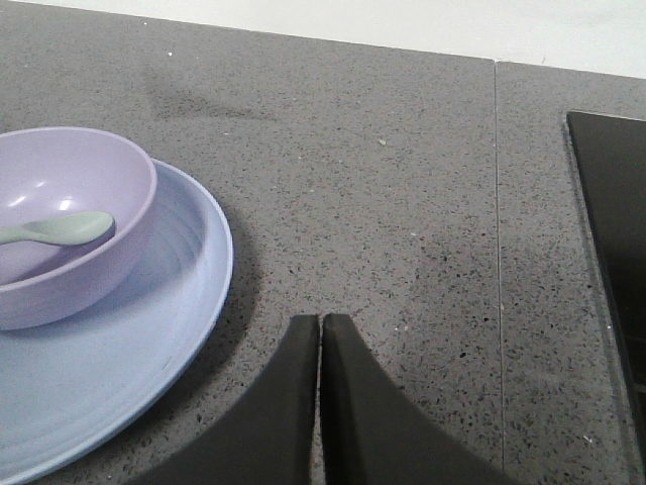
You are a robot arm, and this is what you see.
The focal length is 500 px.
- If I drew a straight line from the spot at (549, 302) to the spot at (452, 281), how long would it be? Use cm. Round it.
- 5 cm.
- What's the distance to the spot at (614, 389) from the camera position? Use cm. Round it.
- 24 cm.
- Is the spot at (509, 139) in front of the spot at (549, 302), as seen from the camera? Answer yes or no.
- No.
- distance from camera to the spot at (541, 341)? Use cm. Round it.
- 26 cm.
